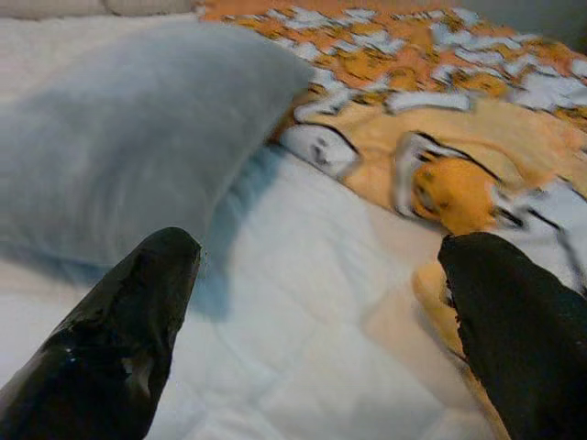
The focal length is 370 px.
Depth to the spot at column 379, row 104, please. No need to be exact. Somewhere near 48 centimeters.
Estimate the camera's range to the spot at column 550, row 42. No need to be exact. Depth: 88 centimeters.
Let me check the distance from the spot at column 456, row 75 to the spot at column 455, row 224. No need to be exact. Estimated: 49 centimeters.
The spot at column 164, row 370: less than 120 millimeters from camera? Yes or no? yes
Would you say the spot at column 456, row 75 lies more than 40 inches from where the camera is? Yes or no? no
